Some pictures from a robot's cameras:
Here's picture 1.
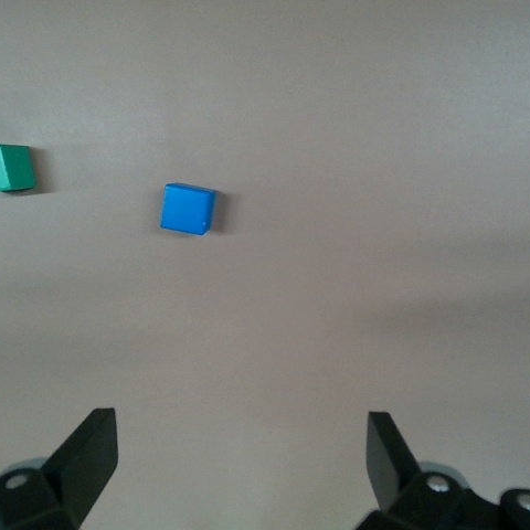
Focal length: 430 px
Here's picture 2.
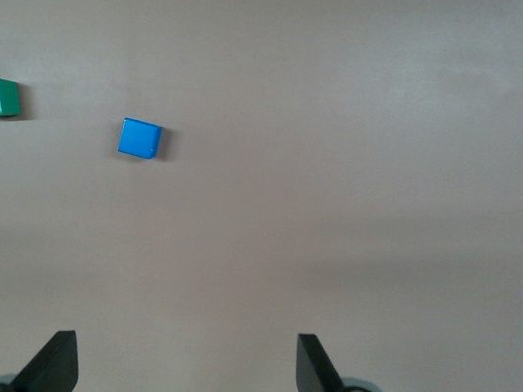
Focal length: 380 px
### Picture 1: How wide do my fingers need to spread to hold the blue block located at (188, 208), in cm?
Roughly 5.5 cm.

